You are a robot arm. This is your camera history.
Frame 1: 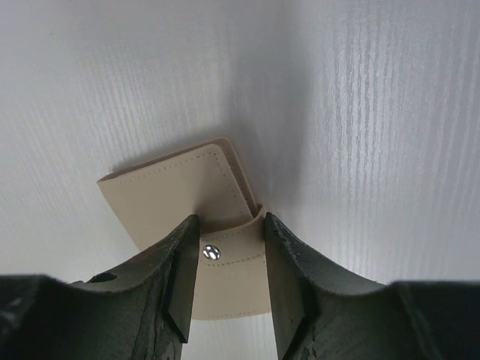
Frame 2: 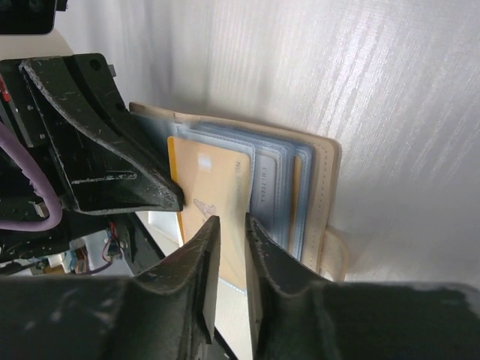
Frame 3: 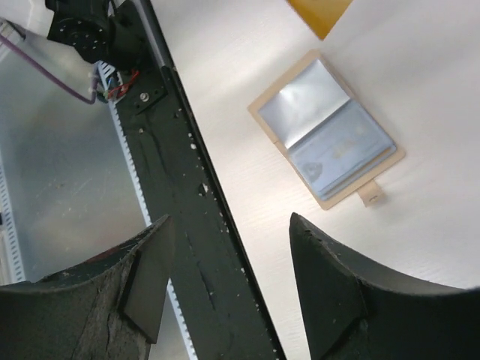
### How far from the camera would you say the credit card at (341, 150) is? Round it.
32 cm

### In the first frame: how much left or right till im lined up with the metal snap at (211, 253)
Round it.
Left: 1 cm

